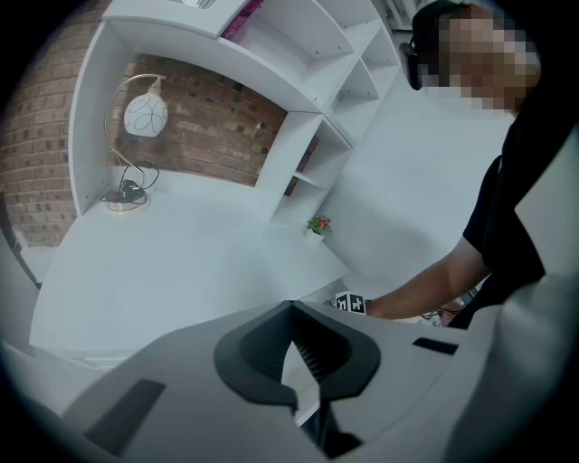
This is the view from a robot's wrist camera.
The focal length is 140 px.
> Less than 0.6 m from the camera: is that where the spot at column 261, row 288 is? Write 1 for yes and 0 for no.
1
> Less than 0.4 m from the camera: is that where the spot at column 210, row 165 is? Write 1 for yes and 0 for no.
0
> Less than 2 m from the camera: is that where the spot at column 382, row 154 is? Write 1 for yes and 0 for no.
1
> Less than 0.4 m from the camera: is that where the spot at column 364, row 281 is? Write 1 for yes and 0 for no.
0
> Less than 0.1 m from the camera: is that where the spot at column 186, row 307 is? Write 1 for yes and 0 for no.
0
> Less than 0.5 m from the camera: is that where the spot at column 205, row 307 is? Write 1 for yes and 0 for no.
1
